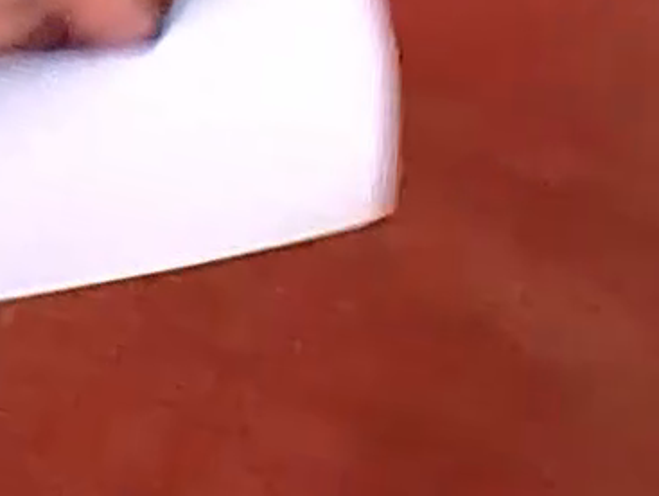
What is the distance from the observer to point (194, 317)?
0.538 m

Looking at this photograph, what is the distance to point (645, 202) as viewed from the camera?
59.5 cm

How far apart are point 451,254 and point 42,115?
0.797 ft

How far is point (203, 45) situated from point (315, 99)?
40 mm

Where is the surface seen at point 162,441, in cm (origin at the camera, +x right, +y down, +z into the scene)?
(-6.8, 7.9, 50.7)

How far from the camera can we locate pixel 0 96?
38.4 centimetres

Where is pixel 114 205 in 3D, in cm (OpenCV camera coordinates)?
(-6.9, -1.4, 39.7)

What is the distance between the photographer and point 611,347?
1.774ft

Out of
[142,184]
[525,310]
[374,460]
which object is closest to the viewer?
[142,184]

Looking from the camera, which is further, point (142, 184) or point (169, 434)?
point (169, 434)

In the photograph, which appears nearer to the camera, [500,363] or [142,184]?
[142,184]

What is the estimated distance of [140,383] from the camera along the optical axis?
0.520m

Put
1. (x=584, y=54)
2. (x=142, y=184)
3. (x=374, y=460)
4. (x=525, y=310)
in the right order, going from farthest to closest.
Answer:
1. (x=584, y=54)
2. (x=525, y=310)
3. (x=374, y=460)
4. (x=142, y=184)

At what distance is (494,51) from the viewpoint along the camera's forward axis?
2.184 ft

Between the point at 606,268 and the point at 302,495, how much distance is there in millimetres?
178

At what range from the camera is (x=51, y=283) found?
40.6cm

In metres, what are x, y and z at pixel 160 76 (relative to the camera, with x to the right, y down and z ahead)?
(-0.052, -0.053, 0.379)

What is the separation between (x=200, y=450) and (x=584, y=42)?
0.315 m

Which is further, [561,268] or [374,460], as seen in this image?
[561,268]

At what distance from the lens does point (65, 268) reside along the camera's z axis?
1.327ft

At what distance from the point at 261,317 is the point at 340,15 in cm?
18.8

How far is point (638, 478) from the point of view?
1.624 feet

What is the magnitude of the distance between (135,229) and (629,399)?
230 mm
